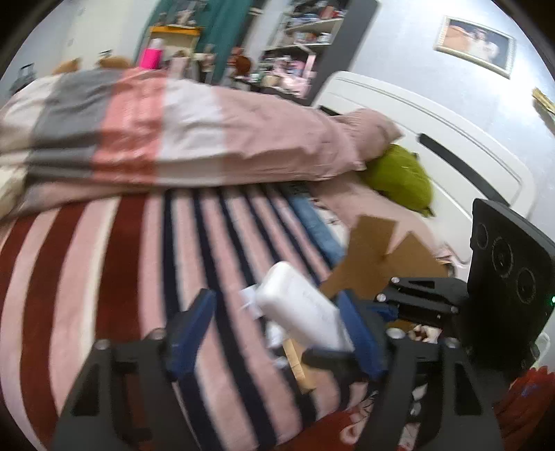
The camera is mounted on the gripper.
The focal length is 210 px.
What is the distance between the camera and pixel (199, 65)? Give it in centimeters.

137.4 centimeters or so.

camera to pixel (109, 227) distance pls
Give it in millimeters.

It's roughly 319 millimeters from the lens.

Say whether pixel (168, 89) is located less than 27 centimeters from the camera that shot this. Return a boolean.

False

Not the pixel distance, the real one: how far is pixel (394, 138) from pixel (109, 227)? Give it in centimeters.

Roughly 94.6 centimeters.

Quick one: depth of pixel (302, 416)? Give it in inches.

I'd say 8.3 inches.

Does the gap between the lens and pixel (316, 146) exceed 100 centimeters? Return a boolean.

False

